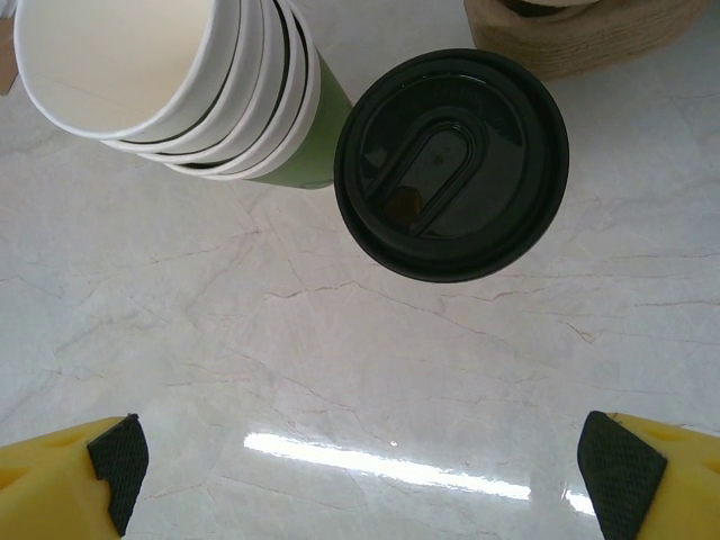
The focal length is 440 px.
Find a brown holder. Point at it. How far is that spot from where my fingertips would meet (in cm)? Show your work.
Where the fingertips would meet: pixel (361, 438), depth ≈ 9.3 cm
Brown holder: pixel (585, 34), depth ≈ 17.4 cm
Forward = object depth - fingertip depth = 17.4 - 9.3 = 8.1 cm
Right of the fingertips ≈ 9.0 cm
Down from the fingertips ≈ -12.9 cm
Straight-line distance = √(forward² + right² + down²) = √(8.1² + 9.0² + (-12.9)²) = 17.7 cm
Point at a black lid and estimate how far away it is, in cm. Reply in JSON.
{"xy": [450, 163], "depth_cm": 15.7}
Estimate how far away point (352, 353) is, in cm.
29.7
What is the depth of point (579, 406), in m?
0.250
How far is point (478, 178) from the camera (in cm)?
15.3
